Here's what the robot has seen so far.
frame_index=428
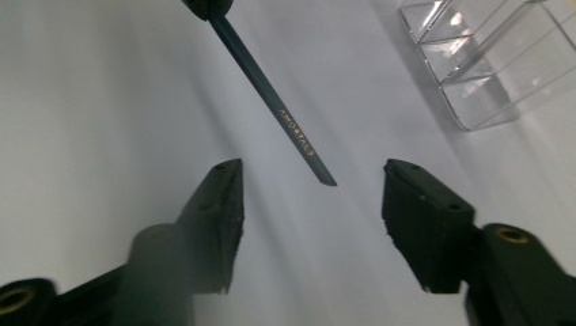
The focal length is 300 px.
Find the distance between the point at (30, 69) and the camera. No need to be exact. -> I'd estimate 200 mm.
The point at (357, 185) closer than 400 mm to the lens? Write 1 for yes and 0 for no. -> 1
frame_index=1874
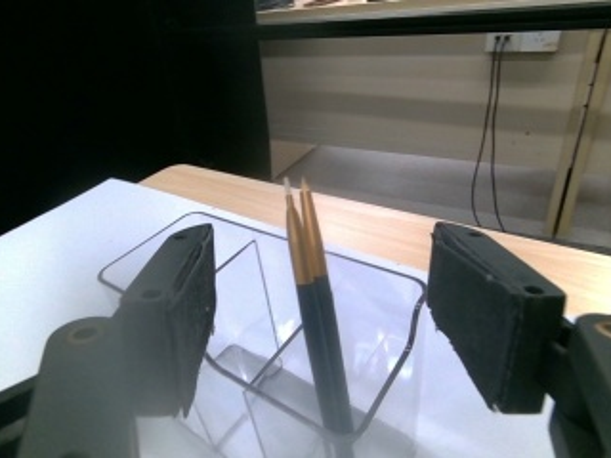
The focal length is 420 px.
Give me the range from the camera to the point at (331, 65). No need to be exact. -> Around 1450 mm.
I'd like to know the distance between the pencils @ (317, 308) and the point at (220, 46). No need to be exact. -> About 1284 mm.
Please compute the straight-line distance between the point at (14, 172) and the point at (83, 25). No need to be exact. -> Around 480 mm, point to point.
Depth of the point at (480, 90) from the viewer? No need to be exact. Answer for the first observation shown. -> Its depth is about 200 mm.
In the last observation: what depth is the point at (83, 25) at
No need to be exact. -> Approximately 1186 mm.
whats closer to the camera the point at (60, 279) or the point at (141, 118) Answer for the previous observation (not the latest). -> the point at (60, 279)
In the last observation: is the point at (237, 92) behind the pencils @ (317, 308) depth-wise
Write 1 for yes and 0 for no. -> 1
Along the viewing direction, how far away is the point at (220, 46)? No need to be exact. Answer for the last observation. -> I'd estimate 1269 mm.
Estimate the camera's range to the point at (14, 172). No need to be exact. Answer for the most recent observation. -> It's 1073 mm away.
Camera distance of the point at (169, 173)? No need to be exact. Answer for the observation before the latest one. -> It's about 187 mm away.
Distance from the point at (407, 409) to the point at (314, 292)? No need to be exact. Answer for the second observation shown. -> Roughly 59 mm.
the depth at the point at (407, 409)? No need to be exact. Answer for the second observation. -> The camera is 165 mm from the point at (407, 409).
